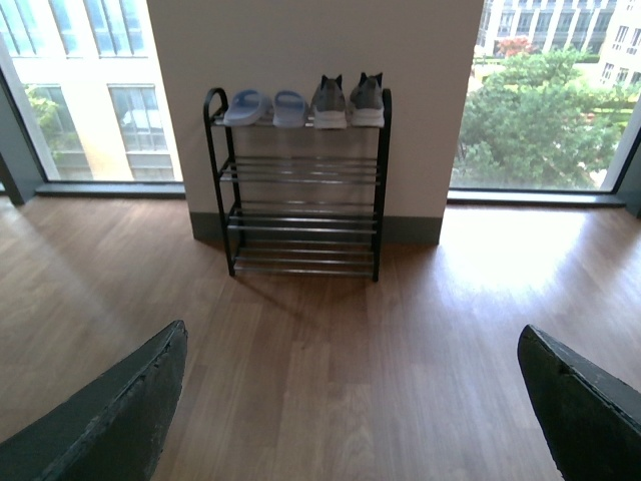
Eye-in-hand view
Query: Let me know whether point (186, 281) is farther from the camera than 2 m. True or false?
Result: false
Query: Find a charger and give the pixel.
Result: not in view
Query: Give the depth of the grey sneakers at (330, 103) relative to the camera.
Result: approximately 1.06 m
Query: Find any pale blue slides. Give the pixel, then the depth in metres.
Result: (261, 107), 1.13 m
